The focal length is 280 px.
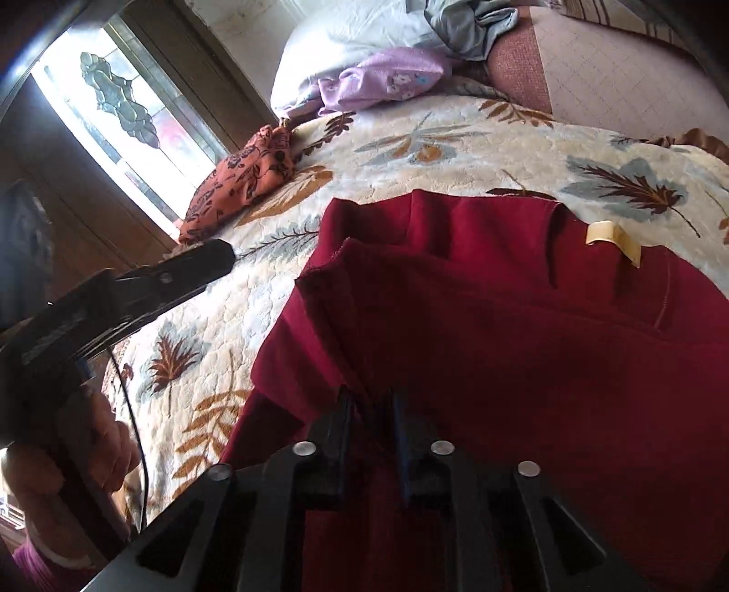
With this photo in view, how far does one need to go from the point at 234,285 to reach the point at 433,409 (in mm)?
254

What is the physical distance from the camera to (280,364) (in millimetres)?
167

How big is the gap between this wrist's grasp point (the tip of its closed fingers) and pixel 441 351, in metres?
0.04

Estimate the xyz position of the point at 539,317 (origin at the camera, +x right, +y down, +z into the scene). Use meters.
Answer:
(0.089, -0.003, 0.124)

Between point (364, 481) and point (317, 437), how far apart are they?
6.1 cm

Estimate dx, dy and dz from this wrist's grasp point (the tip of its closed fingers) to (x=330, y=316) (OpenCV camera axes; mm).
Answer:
(-20, -40, 13)

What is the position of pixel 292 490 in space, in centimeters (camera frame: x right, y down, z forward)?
(-1.9, 4.3, 6.1)

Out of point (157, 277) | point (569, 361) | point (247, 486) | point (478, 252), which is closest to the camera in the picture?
point (247, 486)

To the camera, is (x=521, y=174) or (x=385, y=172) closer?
(x=521, y=174)

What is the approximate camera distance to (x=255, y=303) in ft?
0.83

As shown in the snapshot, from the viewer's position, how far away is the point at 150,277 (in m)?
0.09

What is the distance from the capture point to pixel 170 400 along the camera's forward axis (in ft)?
0.76

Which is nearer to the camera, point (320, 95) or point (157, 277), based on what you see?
point (157, 277)

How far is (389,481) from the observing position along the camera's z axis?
0.12m

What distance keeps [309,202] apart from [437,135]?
0.19m

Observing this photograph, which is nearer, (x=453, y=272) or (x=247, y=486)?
(x=247, y=486)

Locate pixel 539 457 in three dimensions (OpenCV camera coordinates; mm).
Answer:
(76, 59, 96)

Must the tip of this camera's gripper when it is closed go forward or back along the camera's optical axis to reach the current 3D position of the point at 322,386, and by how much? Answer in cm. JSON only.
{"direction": "forward", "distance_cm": 2.3}

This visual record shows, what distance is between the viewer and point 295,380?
0.16 meters

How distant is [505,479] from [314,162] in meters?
0.46

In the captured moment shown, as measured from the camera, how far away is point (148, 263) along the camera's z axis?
0.68 meters

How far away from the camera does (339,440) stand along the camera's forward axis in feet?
0.28

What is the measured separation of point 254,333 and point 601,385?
0.818 ft

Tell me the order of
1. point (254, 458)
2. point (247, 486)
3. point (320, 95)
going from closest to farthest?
point (247, 486) → point (254, 458) → point (320, 95)

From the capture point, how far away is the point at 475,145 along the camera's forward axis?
258 millimetres

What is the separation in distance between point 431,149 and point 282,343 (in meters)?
0.28

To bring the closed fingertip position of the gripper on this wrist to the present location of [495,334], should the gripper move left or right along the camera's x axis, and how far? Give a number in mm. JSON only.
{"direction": "right", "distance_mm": 63}
